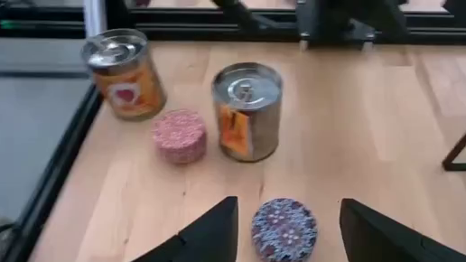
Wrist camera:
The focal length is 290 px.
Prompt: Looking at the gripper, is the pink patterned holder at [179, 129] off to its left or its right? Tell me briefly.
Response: Relative to the gripper, the pink patterned holder at [179, 129] is on the left.

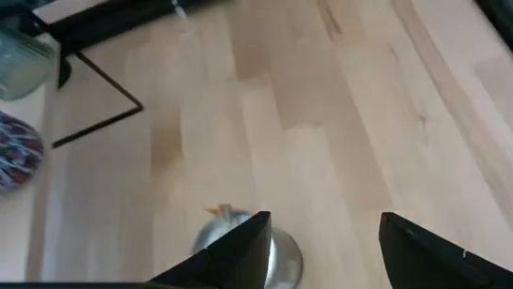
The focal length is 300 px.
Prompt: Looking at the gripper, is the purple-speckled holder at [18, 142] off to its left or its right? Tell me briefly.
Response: Relative to the gripper, the purple-speckled holder at [18, 142] is on the left.

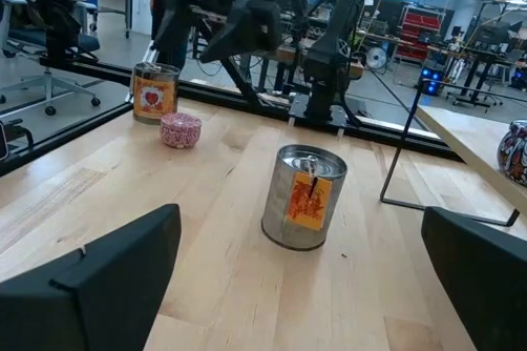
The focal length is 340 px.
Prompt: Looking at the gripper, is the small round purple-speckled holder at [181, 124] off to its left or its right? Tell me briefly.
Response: Relative to the gripper, the small round purple-speckled holder at [181, 124] is on the left.

